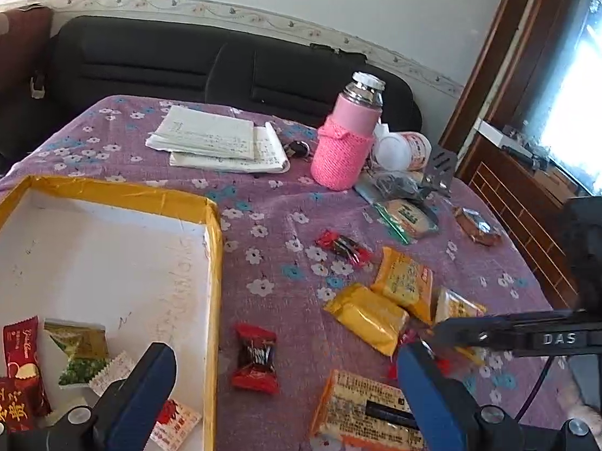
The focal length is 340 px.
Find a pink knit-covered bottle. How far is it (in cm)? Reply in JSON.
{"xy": [345, 139], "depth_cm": 46.2}
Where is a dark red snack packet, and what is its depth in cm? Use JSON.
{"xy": [255, 374], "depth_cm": 24.3}
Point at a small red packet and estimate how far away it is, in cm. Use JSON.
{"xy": [20, 337], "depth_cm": 19.3}
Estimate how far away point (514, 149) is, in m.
1.123
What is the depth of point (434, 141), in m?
1.860
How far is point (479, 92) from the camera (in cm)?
139.2
